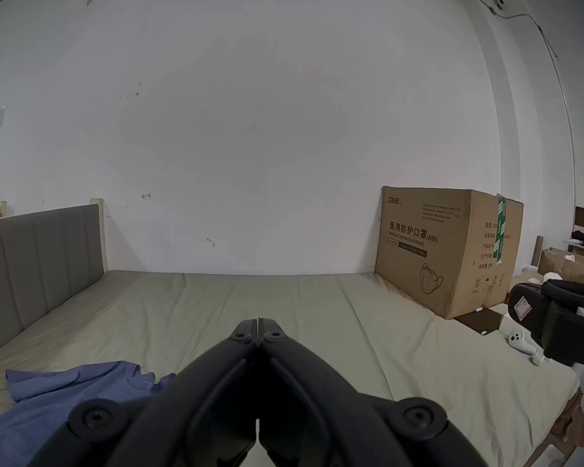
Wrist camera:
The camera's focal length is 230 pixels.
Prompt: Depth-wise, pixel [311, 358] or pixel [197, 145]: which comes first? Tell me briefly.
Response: Pixel [311, 358] is closest.

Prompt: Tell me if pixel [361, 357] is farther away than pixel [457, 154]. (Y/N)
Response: N

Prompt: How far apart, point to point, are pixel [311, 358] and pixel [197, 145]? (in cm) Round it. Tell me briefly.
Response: Best guess: 112 cm.

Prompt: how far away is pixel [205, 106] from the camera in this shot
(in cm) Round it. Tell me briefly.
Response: I'd say 97 cm.

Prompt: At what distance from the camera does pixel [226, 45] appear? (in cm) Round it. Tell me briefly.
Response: About 92 cm from the camera.

